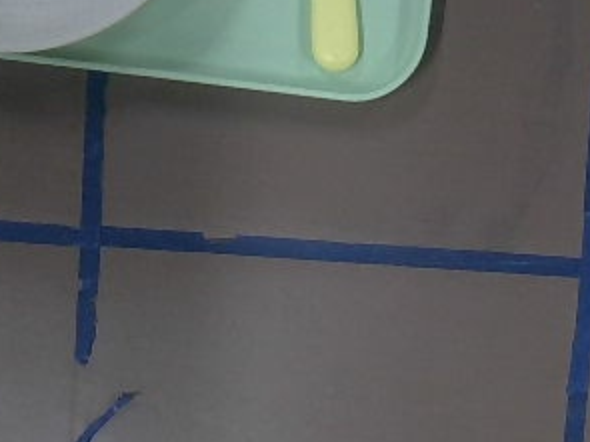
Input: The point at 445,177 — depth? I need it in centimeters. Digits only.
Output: 44.9
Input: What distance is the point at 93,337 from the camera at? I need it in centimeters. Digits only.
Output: 46.6
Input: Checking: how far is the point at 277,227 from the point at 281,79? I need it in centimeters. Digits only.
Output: 7.1
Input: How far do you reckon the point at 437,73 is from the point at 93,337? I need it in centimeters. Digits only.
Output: 21.0
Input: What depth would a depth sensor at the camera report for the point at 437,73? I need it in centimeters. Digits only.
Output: 45.0
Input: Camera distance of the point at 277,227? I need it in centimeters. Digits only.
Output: 45.7
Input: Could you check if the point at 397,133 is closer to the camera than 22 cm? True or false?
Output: False
